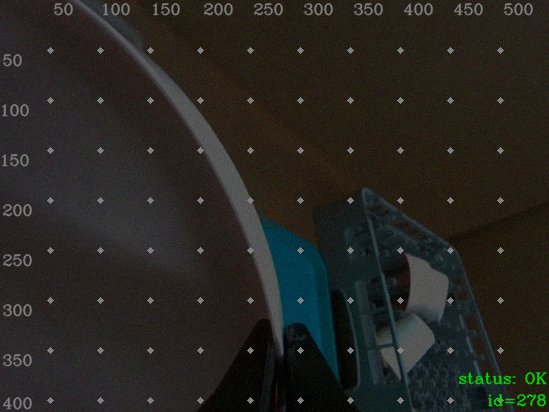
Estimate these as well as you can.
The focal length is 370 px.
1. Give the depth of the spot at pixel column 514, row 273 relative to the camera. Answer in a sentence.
From the lens, the spot at pixel column 514, row 273 is about 1035 millimeters away.
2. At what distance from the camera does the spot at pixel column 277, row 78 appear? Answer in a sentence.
The distance from the camera to the spot at pixel column 277, row 78 is 687 millimeters.
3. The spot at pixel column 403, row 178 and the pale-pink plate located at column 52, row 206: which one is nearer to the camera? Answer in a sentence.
Checking the spot at pixel column 403, row 178 against the pale-pink plate located at column 52, row 206, the one with less depth is the pale-pink plate located at column 52, row 206.
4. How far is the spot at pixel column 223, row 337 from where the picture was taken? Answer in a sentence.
From the viewpoint of this photo, the spot at pixel column 223, row 337 is 113 millimeters away.
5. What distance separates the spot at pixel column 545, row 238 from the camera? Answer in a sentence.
In camera coordinates, the spot at pixel column 545, row 238 has a depth of 1011 millimeters.
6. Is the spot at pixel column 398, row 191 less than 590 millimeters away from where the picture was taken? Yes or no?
no
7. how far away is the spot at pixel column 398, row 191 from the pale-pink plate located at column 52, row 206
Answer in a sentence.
The direct distance between the pale-pink plate located at column 52, row 206 and the spot at pixel column 398, row 191 works out to 939 millimeters.
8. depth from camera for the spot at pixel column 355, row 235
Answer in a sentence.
By my estimate, the spot at pixel column 355, row 235 is 634 millimeters from the camera.
